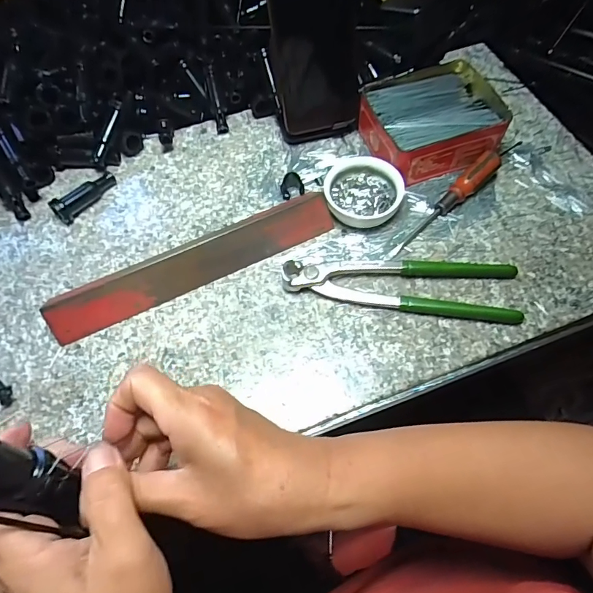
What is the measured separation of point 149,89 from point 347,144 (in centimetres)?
21.9

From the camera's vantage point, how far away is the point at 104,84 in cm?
45.3

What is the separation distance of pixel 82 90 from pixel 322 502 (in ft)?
1.463

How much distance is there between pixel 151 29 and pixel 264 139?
16.5cm

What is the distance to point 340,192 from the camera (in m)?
0.429

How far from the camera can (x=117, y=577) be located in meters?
0.183

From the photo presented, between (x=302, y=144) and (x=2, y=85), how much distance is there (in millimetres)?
298

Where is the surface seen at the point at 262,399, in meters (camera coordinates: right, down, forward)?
(-0.027, 0.081, 0.344)

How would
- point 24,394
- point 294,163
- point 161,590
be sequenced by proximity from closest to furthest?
point 161,590
point 24,394
point 294,163

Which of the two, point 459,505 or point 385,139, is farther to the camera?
point 385,139

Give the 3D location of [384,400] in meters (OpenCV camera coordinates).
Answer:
(0.069, 0.081, 0.342)

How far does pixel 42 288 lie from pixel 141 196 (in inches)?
5.06

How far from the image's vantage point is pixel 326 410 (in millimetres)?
336

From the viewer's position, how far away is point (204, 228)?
425 millimetres

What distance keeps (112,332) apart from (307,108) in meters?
0.694

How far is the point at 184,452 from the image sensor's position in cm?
21.4

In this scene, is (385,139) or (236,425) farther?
(385,139)

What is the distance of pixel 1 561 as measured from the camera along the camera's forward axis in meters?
0.177

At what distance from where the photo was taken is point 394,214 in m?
0.422

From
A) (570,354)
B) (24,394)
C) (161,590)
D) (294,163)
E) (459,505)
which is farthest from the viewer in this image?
(570,354)

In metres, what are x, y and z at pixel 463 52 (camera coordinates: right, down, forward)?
(0.205, -0.299, 0.539)

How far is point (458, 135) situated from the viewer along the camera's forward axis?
413 mm
